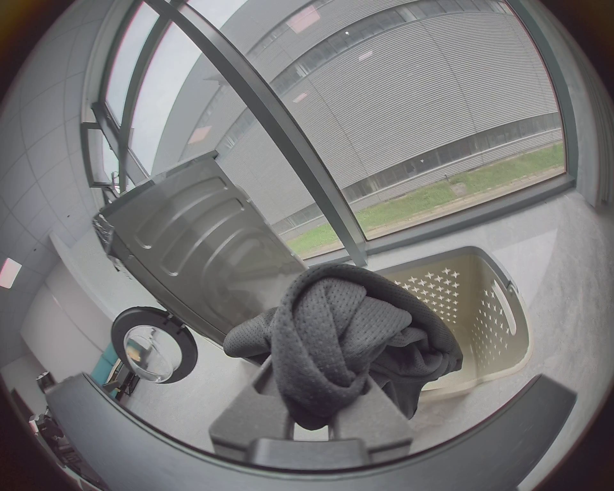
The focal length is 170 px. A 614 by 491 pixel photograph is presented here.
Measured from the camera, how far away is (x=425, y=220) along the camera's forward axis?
740 millimetres

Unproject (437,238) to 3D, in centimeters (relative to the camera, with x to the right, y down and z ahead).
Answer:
(64.0, -3.3, 69.6)

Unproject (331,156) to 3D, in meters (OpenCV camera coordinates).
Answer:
(0.106, -0.404, 0.696)

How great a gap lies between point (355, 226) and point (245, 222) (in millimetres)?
588

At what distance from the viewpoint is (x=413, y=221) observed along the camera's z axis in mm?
774

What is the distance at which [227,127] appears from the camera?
2.268 feet

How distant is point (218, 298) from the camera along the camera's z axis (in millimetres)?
359

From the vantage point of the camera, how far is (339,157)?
68.9cm

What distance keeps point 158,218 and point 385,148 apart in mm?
811

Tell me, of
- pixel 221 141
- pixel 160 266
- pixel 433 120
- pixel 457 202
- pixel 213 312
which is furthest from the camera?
pixel 221 141

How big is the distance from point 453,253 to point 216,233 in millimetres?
551

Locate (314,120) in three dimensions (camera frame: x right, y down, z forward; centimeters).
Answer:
(2.7, -53.3, 60.7)

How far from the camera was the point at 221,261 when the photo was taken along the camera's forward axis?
1.288 feet

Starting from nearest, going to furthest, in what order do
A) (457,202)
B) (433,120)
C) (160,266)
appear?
1. (160,266)
2. (433,120)
3. (457,202)

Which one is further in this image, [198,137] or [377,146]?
[198,137]

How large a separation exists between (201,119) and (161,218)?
31.77 inches

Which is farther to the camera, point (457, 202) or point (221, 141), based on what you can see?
point (221, 141)

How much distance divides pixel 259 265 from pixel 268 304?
0.12 metres

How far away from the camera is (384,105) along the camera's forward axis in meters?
0.49

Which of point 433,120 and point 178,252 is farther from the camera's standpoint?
point 433,120

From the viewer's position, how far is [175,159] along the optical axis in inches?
36.94

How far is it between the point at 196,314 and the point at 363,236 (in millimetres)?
856

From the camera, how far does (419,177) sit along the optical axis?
635mm
